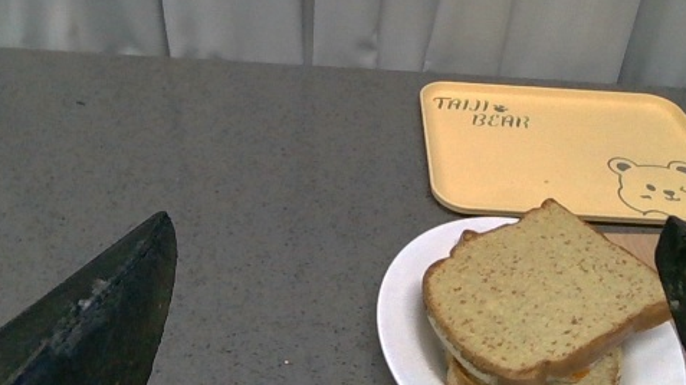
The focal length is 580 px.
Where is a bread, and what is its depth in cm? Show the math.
Location: (534, 296)
Edges: (500, 227), (585, 368)
Size in the image = sqrt((585 - 500)^2 + (368 - 227)^2) = 165 px
Actual size ≈ 10.9 cm
Depth = focal length * actual size / size in the image = 580 * 10.9 / 165 = 38.3 cm
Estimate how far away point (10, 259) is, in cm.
44.7
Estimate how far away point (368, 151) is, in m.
0.60
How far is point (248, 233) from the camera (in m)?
0.49
